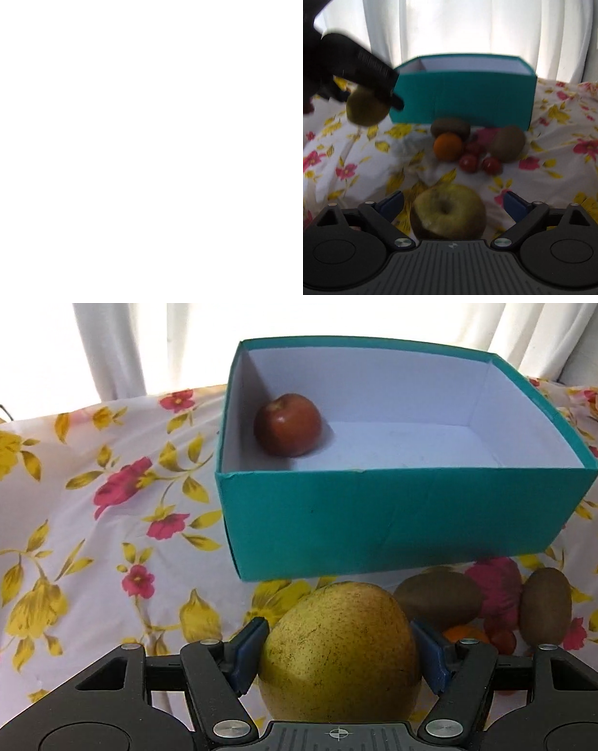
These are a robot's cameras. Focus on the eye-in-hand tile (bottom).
Estimate, in the real 3D scene, the distance from the smooth dark-red apple seen at (287, 425) to the teal cardboard box seen at (409, 518).
Answer: approx 16.6cm
Edge to edge, how wide is the smooth dark-red apple seen at (287, 425)?
Answer: 6.7cm
The smooth dark-red apple seen at (287, 425) and the teal cardboard box seen at (409, 518): which of them is farther from the lens?
Answer: My answer is the smooth dark-red apple.
